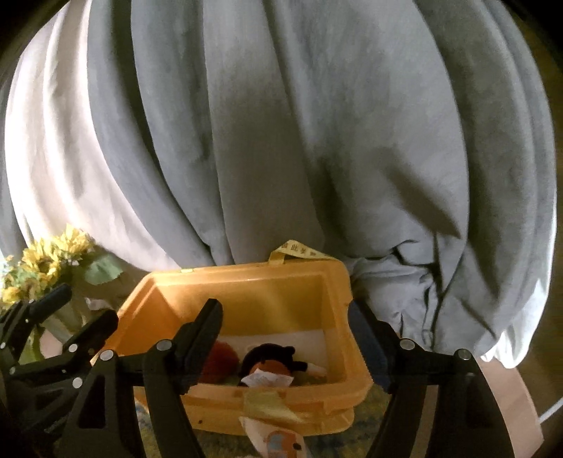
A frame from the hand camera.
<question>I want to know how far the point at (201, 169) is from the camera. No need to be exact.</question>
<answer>Around 26 centimetres.</answer>
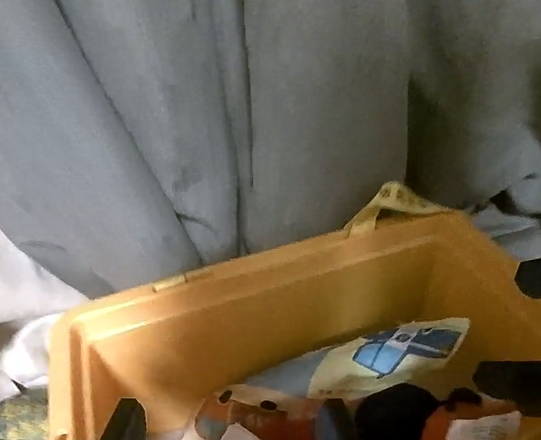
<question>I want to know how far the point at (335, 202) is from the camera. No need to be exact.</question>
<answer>Around 29 centimetres.</answer>
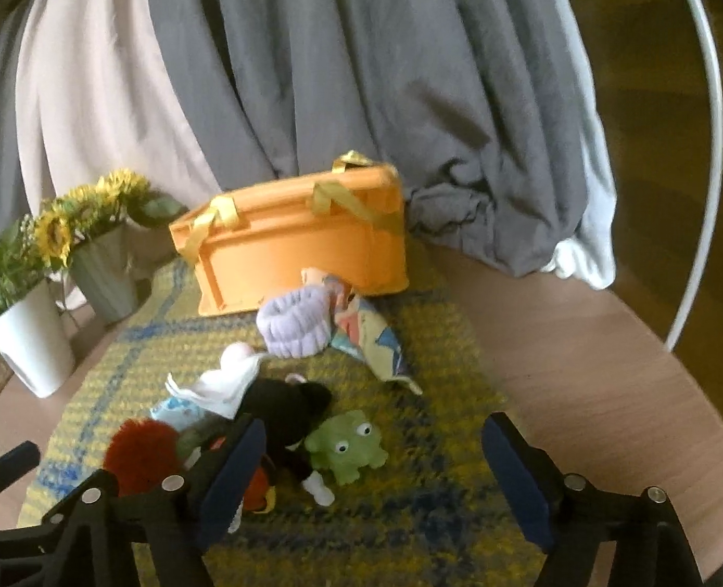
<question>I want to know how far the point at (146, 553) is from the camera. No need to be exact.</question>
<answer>Around 13 centimetres.</answer>
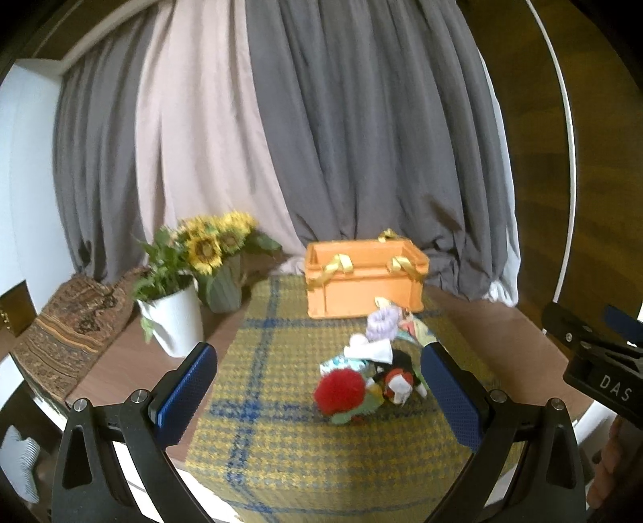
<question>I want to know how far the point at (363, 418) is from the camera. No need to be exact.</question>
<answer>Around 32 centimetres.</answer>
